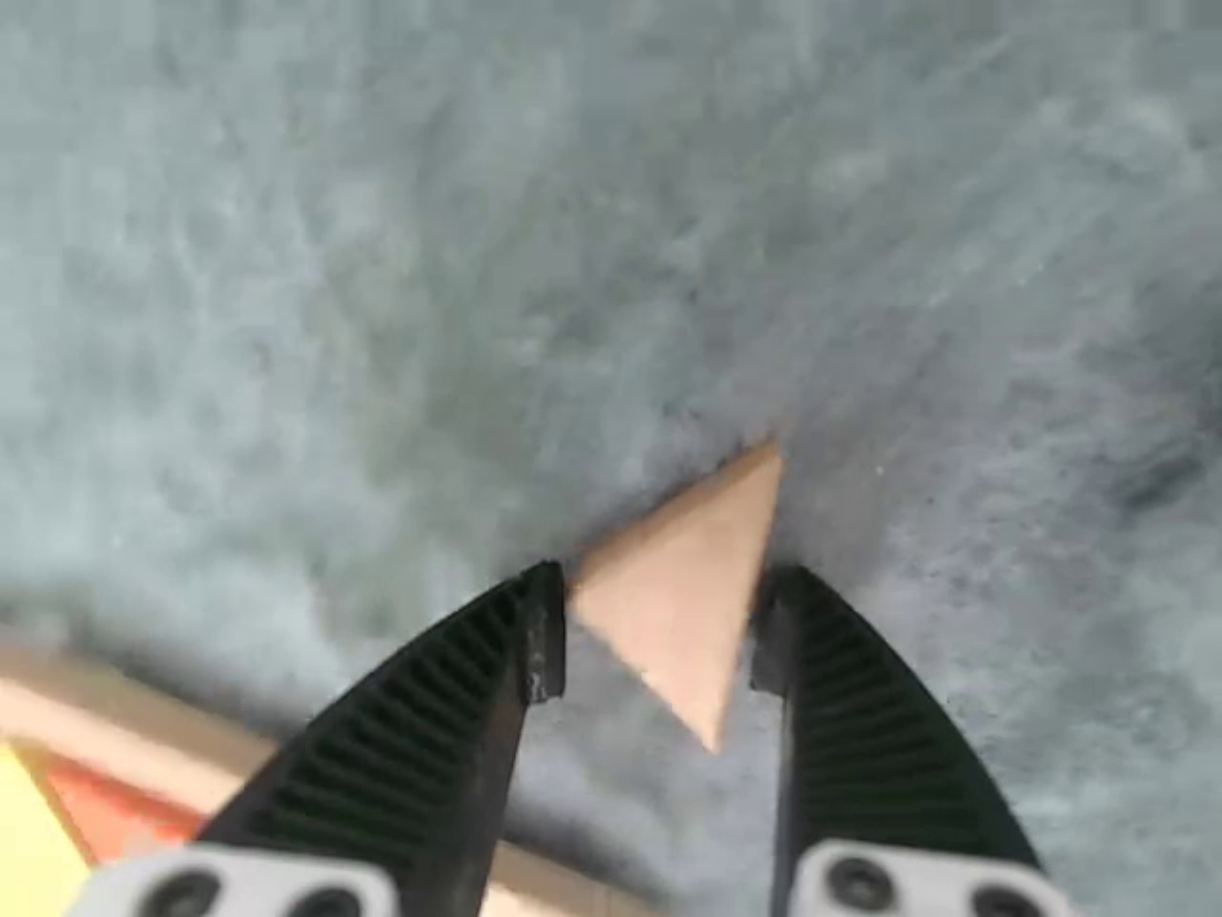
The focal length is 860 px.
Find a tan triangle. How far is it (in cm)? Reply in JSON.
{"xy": [686, 562], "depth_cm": 11.2}
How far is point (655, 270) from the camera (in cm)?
10.5
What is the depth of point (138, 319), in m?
0.113
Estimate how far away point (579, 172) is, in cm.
10.2
